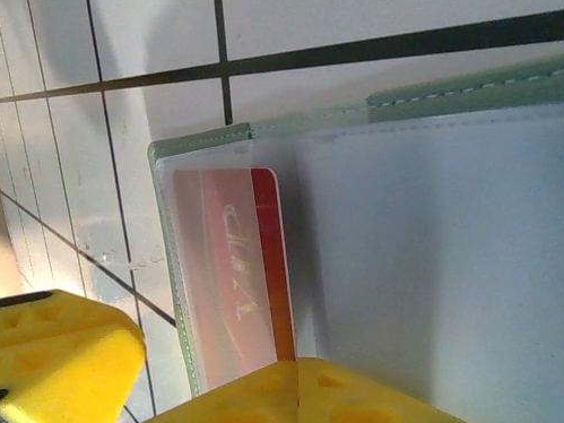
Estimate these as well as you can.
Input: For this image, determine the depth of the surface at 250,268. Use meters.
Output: Maybe 0.114 meters.
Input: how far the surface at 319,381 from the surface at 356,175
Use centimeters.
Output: It's about 4.2 centimeters.
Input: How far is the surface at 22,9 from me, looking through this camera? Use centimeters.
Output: Roughly 27.7 centimeters from the viewpoint.
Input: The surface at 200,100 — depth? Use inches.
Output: Around 5.4 inches.
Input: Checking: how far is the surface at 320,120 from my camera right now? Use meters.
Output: Somewhere near 0.100 meters.
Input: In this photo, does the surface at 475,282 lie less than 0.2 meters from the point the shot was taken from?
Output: yep
